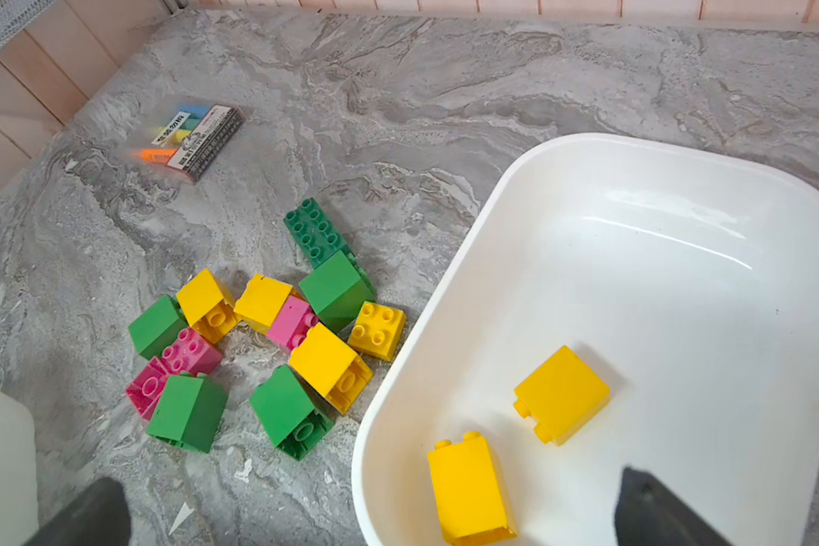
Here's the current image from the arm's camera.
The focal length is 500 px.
To move the bright green square brick seen at column 184, row 423 toward the middle of the image, do I slide it left or right?
Right
If the next step is grabbing the wedged pink brick seen at column 293, row 321, which way, left or right in the camera image, should the gripper head?
Left
